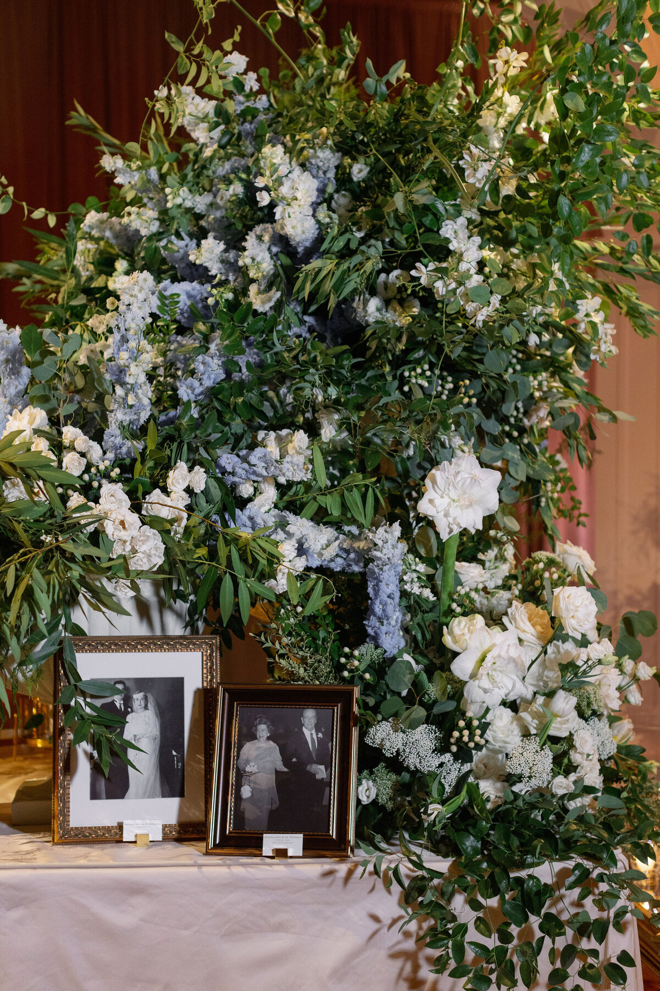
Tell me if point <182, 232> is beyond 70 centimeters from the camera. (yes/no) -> yes
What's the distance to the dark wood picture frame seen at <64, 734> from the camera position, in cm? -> Somewhere near 149 centimeters.
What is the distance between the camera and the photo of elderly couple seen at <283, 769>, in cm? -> The photo of elderly couple seen at <283, 769> sits about 146 centimeters away.
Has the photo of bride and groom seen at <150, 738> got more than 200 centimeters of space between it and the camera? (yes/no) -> no
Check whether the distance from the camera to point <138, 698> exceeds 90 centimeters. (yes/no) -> yes
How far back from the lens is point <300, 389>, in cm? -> I'd say 153 centimeters.
